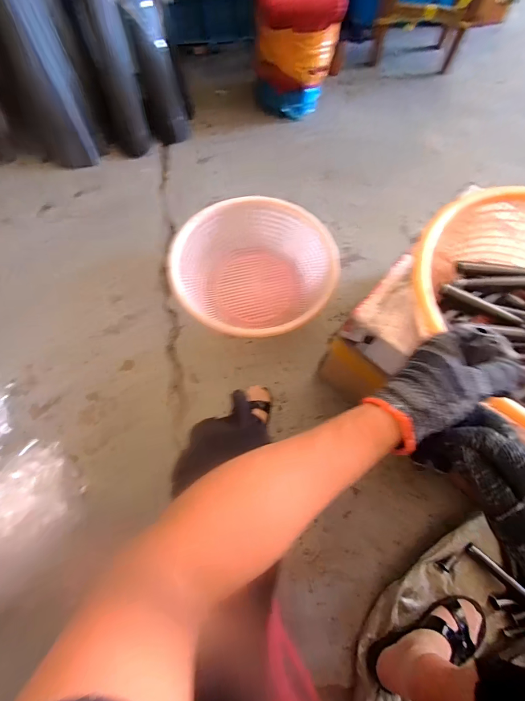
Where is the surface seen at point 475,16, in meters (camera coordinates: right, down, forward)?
(0.933, -1.465, 1.460)

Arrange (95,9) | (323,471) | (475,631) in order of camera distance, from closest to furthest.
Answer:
(323,471)
(475,631)
(95,9)

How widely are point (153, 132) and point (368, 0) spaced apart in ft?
3.107

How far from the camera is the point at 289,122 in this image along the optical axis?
1.196m

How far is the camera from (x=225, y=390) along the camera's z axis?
0.821 m

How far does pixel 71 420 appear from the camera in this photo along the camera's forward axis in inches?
30.27

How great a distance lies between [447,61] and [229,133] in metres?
0.958

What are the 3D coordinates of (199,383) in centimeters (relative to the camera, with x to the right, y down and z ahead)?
(-15.7, 8.3, 82.5)

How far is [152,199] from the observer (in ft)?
3.420

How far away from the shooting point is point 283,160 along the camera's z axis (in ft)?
3.772

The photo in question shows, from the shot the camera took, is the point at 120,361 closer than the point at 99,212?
Yes

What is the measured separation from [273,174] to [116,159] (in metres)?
0.515

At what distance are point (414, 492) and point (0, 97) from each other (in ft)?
5.005

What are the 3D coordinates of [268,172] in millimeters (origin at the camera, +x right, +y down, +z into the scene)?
(20, -606, 1133)

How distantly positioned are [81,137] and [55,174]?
0.457 ft

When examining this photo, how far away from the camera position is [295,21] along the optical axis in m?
0.988

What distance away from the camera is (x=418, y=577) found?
65.2cm

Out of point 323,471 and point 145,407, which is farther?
point 145,407

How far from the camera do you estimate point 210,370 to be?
0.835 metres

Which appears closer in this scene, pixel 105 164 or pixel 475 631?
pixel 475 631

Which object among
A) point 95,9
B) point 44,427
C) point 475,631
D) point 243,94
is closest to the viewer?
point 475,631

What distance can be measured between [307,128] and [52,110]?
81.2 cm

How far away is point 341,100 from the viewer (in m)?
1.213
